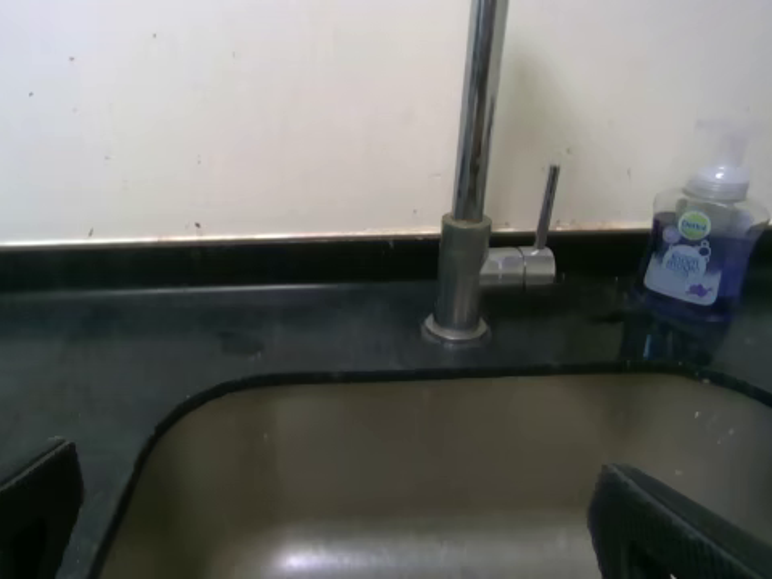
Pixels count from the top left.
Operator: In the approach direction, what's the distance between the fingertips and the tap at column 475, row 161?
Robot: 29.0cm
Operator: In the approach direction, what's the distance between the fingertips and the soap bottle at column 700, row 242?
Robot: 31.3cm
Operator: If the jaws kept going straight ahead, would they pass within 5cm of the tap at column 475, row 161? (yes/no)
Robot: No
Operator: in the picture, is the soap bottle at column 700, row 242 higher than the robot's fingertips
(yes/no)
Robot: Yes
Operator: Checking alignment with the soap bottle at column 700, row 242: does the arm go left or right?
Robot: Right
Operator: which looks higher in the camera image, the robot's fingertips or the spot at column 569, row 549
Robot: The robot's fingertips
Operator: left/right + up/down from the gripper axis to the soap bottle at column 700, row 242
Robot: 27.8cm to the right and 8.0cm down
